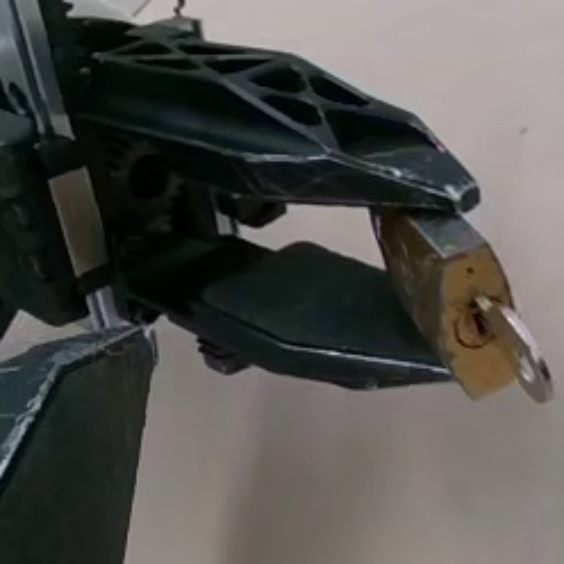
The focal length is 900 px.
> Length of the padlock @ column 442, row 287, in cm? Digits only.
3.0
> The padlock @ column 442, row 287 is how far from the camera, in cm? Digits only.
12.3
